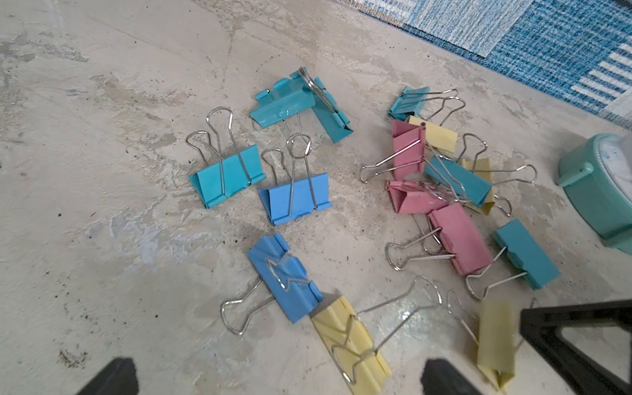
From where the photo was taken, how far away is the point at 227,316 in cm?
20.4

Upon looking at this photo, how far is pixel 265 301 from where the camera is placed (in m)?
0.218

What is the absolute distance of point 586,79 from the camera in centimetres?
52.9

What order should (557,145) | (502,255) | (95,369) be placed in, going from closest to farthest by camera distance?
(95,369) < (502,255) < (557,145)

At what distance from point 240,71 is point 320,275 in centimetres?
18.7

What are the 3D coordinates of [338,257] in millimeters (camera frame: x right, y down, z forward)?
(14, 40, 253)

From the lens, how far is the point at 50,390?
0.156m

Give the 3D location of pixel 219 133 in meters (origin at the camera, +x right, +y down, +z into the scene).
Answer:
(-0.078, -0.048, 0.266)

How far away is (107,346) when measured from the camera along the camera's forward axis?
173 millimetres

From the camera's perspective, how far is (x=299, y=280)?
22.1 cm

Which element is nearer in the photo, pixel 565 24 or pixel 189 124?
pixel 189 124

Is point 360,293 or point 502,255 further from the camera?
point 502,255

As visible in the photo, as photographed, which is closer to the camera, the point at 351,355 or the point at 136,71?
the point at 351,355

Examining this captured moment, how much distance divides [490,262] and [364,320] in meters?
0.114

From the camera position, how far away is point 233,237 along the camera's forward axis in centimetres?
23.0

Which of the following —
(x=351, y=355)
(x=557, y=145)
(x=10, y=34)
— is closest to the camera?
(x=351, y=355)

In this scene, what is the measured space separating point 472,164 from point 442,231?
0.344 feet

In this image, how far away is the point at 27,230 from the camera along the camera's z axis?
182mm

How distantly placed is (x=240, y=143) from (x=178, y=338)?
0.460 feet

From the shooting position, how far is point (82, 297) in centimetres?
17.9

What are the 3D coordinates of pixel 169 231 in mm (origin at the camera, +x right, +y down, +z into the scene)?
(-94, 20, 214)

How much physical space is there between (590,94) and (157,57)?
601mm

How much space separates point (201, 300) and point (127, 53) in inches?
7.94
